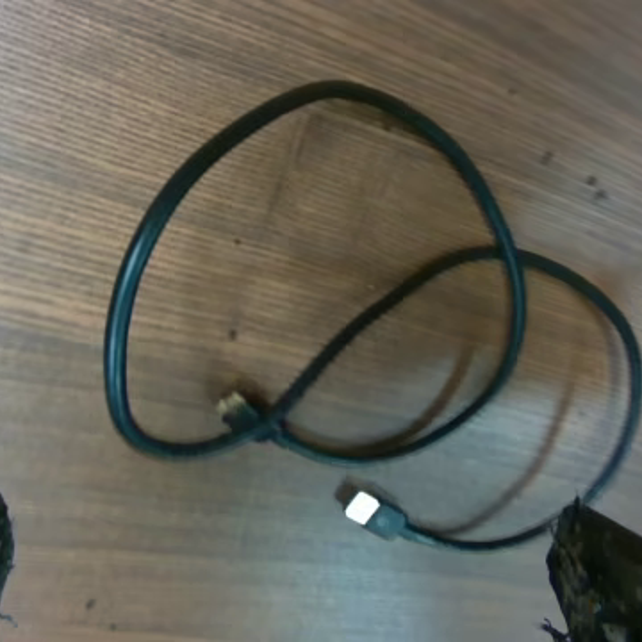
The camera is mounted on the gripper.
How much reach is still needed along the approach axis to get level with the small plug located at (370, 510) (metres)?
0.120 metres.
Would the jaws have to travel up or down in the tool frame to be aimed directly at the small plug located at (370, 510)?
Down.
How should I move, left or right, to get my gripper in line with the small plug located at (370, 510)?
Right.
